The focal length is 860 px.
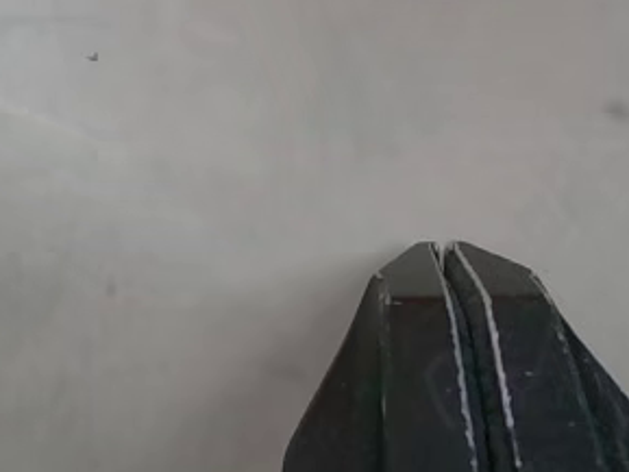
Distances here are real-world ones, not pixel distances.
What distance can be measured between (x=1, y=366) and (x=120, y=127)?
0.03 meters

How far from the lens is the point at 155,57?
0.378 feet

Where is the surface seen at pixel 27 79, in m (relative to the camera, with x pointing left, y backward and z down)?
(0.037, -0.112, -0.020)

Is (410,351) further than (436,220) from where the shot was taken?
No

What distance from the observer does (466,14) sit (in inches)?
4.81

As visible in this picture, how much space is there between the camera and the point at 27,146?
109 mm

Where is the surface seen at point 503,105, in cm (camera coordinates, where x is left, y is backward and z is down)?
(-2.6, -11.7, -1.8)

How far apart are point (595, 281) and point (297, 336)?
0.125ft

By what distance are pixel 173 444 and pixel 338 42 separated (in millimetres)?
58

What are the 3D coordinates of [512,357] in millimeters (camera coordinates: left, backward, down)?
(-16, -69, 10)

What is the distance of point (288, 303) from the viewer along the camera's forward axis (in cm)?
10.2

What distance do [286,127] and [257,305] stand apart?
0.98 inches

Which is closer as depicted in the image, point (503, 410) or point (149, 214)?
point (503, 410)

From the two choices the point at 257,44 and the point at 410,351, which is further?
the point at 257,44

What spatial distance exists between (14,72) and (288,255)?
0.04 meters

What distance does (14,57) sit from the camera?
0.372 ft

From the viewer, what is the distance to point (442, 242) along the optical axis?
0.11 metres

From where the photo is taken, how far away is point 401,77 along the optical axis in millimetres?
117

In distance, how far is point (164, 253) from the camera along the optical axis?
0.10 metres

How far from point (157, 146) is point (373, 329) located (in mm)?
47

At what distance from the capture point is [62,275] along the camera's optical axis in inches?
4.01
